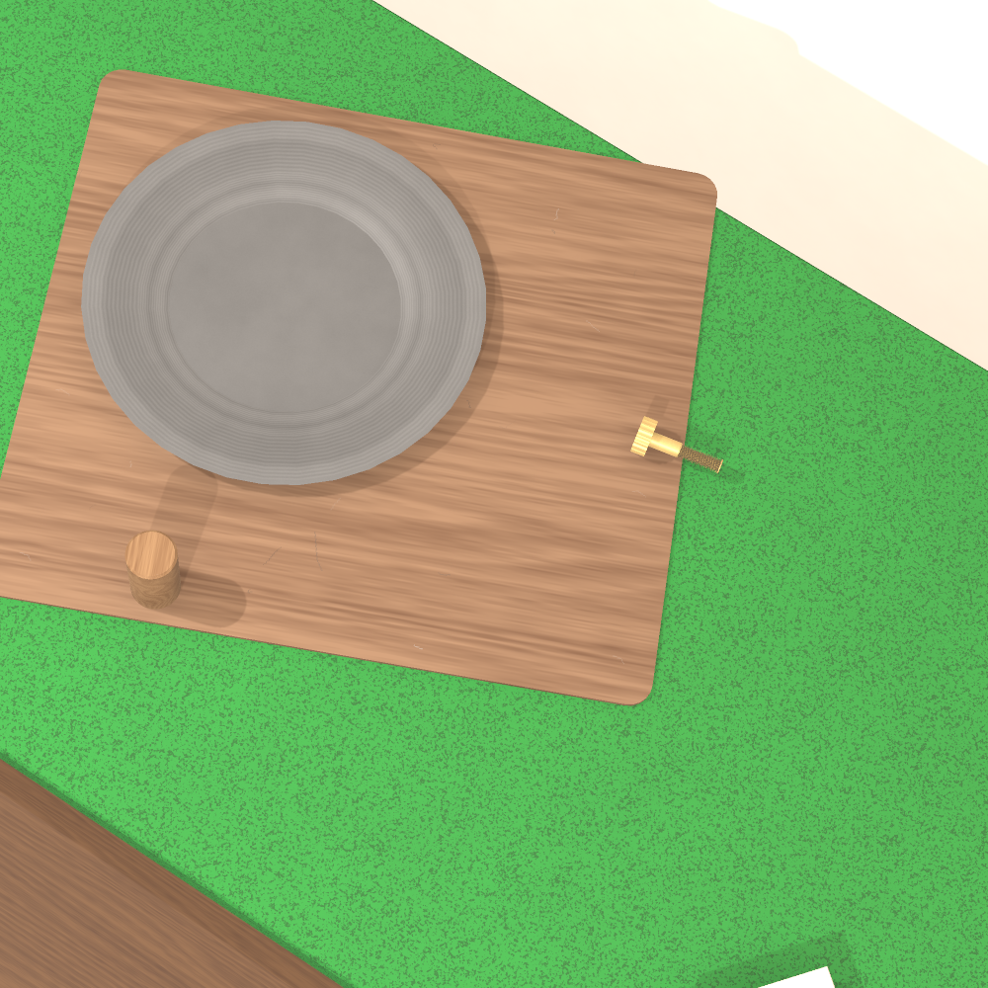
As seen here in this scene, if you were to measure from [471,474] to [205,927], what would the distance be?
785mm

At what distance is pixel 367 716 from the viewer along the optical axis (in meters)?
1.380

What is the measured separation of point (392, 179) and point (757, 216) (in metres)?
0.610

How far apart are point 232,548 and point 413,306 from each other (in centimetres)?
19.8

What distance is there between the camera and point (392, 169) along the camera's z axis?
1496 mm

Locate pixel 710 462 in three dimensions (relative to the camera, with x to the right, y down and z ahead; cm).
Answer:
(13.6, -2.0, 144.1)

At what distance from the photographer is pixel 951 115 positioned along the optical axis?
1750mm

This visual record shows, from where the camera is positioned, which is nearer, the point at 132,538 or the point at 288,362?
the point at 132,538

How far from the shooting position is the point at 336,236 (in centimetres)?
148.6

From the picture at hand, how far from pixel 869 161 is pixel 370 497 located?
2.088 ft

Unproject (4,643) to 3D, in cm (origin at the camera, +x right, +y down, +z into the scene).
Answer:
(-29.3, 9.0, 137.7)

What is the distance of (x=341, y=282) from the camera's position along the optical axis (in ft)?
4.840

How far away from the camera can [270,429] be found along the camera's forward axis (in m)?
1.429

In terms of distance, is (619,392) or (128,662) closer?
(128,662)

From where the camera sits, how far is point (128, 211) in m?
1.468

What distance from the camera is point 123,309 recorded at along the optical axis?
144.6 centimetres

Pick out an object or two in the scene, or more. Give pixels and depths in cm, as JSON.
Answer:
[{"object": "bolt", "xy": [669, 446], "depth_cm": 144.1}, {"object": "plate", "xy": [284, 302], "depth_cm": 146.6}]

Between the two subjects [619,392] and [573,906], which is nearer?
[573,906]
